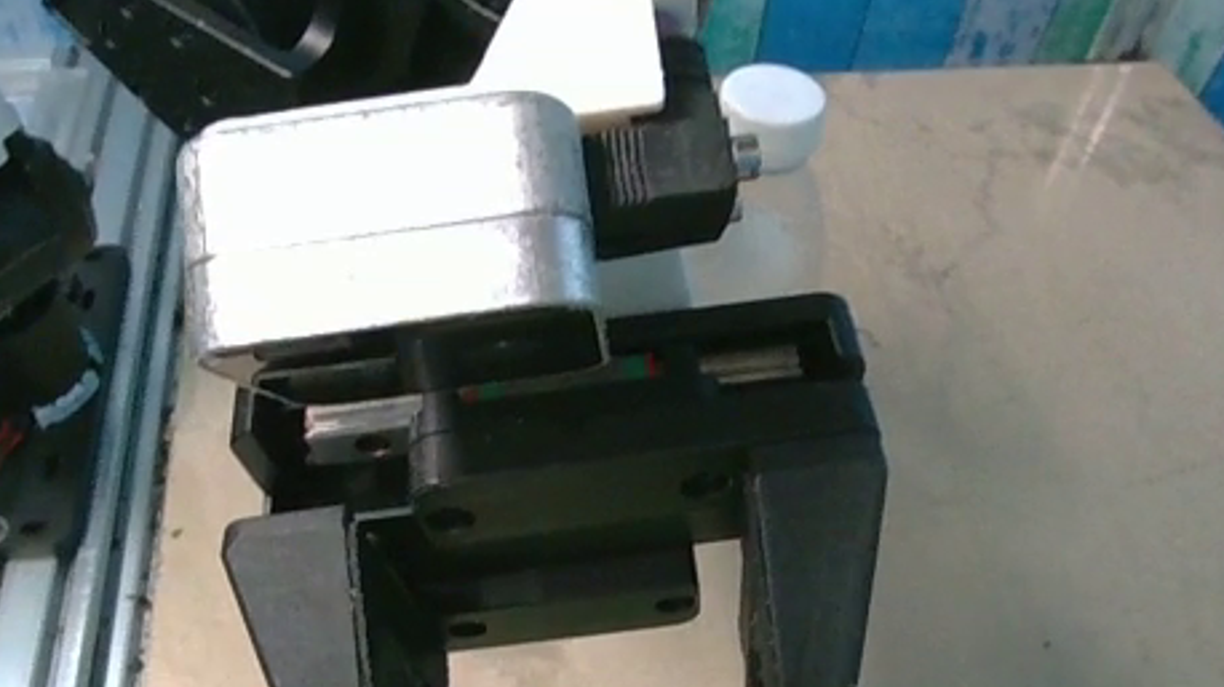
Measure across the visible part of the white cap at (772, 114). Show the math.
Real span ≈ 4.2 cm
Edge pixels: (772, 65), (772, 175)
Apparent span = 175 - 65 = 110 px
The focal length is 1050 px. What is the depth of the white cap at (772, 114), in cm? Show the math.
Distance from the camera = focal length * real span / apparent span = 1050 * 4.2 / 110 = 40.1 cm
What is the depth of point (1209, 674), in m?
0.465
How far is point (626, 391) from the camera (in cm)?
16.0
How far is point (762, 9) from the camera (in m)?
0.784
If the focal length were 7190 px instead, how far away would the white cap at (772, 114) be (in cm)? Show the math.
Distance from the camera = focal length * real span / apparent span = 7190 * 4.2 / 110 = 274.5 cm
